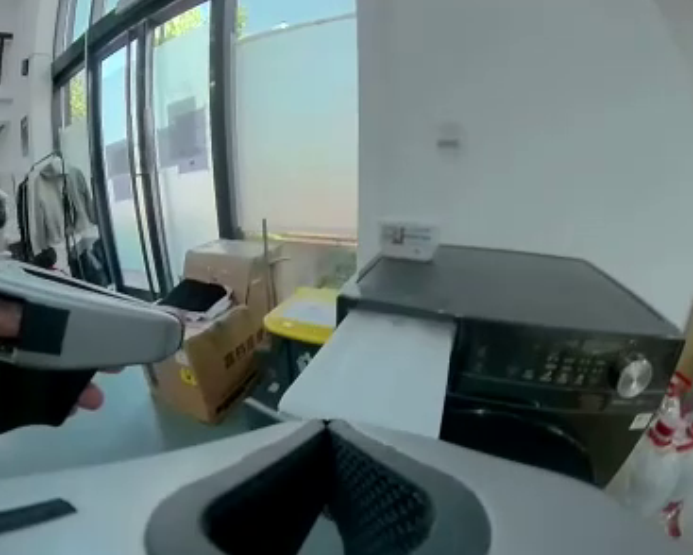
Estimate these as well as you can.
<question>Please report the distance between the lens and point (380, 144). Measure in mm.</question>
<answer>1116</answer>
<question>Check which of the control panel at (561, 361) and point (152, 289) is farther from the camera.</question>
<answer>point (152, 289)</answer>
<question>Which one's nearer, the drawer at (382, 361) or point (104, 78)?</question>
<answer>drawer at (382, 361)</answer>
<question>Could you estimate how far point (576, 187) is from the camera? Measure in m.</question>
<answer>0.940</answer>
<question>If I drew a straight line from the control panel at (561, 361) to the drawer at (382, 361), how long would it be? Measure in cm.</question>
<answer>27.0</answer>
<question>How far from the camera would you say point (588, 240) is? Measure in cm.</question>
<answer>97.9</answer>
